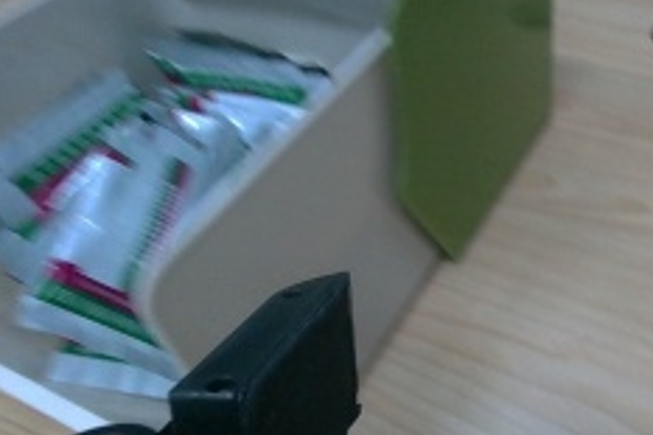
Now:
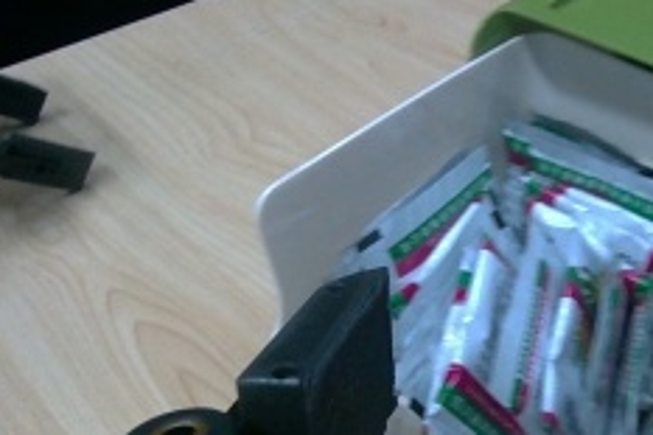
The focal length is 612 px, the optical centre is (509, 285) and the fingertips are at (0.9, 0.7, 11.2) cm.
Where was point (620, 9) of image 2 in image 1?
out of view
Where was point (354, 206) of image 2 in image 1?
out of view
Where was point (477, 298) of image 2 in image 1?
[95, 201]
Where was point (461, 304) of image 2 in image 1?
[81, 213]
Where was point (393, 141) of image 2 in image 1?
out of view
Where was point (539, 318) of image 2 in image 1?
[169, 211]
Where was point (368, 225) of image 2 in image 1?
out of view
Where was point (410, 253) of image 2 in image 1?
[45, 182]
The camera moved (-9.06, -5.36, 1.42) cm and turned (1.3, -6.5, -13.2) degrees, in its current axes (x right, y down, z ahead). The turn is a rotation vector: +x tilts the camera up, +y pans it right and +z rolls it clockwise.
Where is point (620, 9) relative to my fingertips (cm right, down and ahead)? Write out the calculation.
In image 1: out of view, so can't triangulate
Depth: about 22.8 cm
Right of the camera = (x - centre x) * depth / focal length = (620 - 509) * 22.8 / 612 = 4.1 cm
Down from the camera = (y - centre y) * depth / focal length = (9 - 285) * 22.8 / 612 = -10.3 cm
From the fingertips = (right, down, depth) - fingertips = (4.1, -10.3, 22.8) - (0.9, 0.7, 11.2) = (3.2, -11.0, 11.6) cm
If I closed now, would that point be between the fingertips? no
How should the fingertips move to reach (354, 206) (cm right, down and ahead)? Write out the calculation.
In image 1: out of view, so can't triangulate
Depth: about 20.0 cm
Right of the camera = (x - centre x) * depth / focal length = (354 - 509) * 20.0 / 612 = -5.1 cm
Down from the camera = (y - centre y) * depth / focal length = (206 - 285) * 20.0 / 612 = -2.6 cm
From the fingertips = (right, down, depth) - fingertips = (-5.1, -2.6, 20.0) - (0.9, 0.7, 11.2) = (-6.0, -3.3, 8.8) cm
If I closed now, would that point be between the fingertips? no
